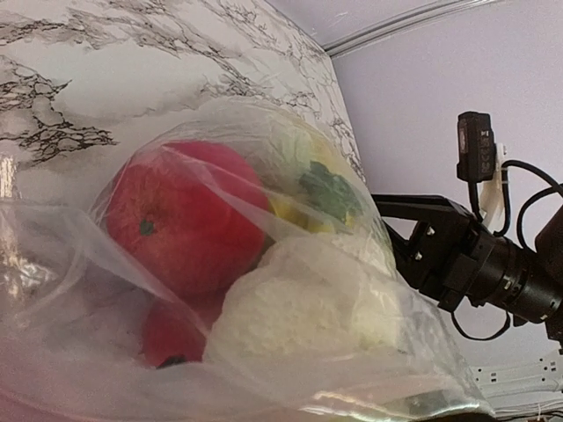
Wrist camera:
In the wrist camera image, pointing straight at the red apple at (169, 220) requires the gripper to move up.
Moving straight along its axis, the tool tip reaches the level of the red apple at (169, 220) after 6.9 cm.
Laterally, the red apple at (169, 220) lies away from the gripper tips by 6.2 cm left.
